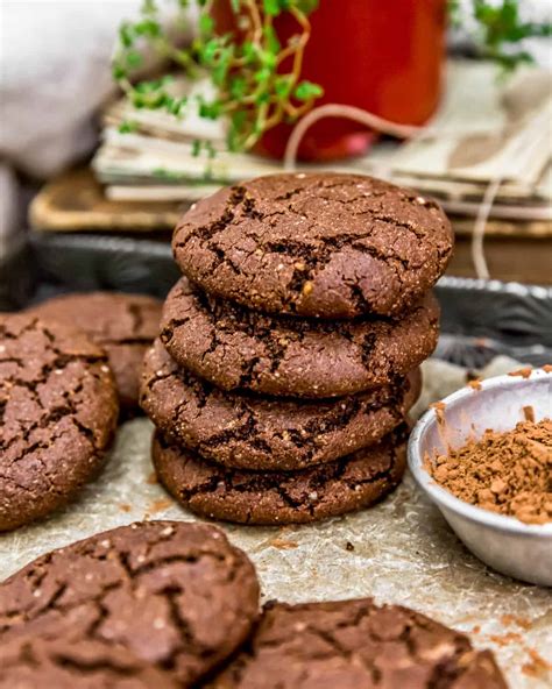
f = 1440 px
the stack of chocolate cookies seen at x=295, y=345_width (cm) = 7.1
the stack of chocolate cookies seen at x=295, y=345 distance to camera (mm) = 373
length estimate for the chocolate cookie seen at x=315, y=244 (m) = 0.073
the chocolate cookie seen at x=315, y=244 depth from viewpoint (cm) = 37.4
